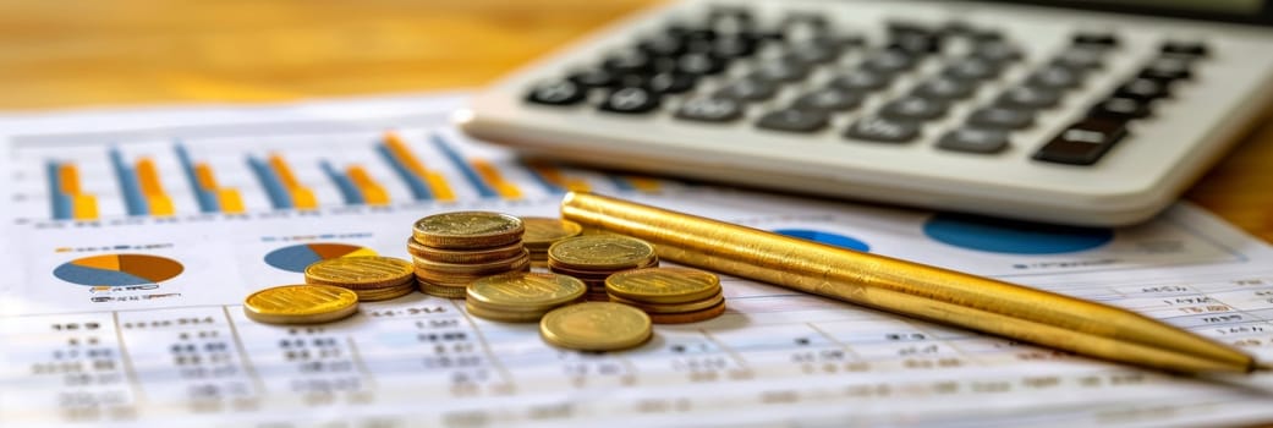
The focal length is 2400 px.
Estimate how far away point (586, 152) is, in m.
0.57
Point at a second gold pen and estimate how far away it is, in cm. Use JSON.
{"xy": [912, 289], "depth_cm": 44.4}
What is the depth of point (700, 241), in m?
0.48
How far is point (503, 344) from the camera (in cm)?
43.5
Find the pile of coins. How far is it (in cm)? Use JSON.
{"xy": [669, 294], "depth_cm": 44.8}
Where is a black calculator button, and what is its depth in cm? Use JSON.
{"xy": [1082, 142], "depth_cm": 52.0}
